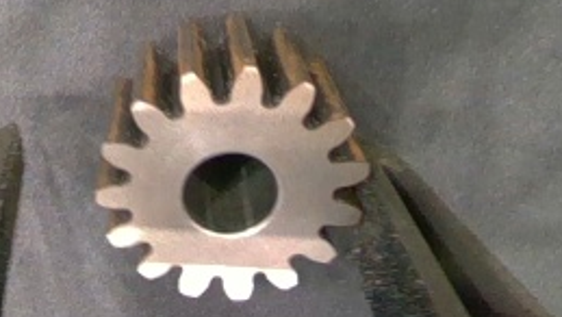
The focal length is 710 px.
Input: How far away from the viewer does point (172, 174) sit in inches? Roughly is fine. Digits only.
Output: 4
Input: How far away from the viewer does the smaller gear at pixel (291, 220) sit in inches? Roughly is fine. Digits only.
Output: 5
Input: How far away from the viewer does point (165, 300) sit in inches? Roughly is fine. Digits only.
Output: 6
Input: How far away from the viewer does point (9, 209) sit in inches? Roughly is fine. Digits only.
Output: 4
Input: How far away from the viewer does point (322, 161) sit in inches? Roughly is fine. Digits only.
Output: 4
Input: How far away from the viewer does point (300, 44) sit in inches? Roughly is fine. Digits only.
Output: 5
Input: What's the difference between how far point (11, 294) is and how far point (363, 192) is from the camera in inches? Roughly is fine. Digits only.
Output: 1
